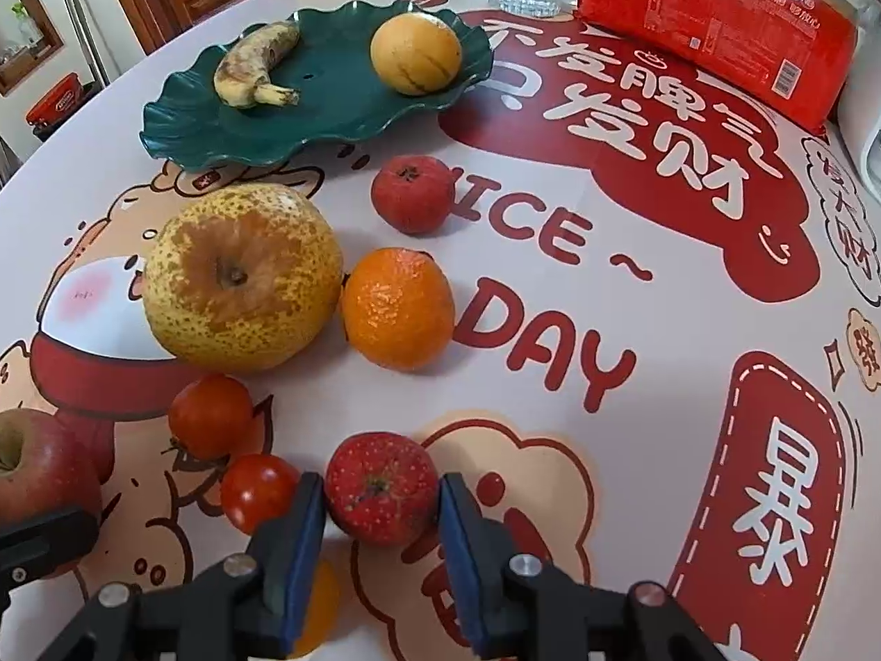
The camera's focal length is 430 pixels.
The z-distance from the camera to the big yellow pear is 12.2 centimetres.
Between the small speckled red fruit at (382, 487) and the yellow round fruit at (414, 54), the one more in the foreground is the small speckled red fruit.
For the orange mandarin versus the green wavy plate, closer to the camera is the orange mandarin.
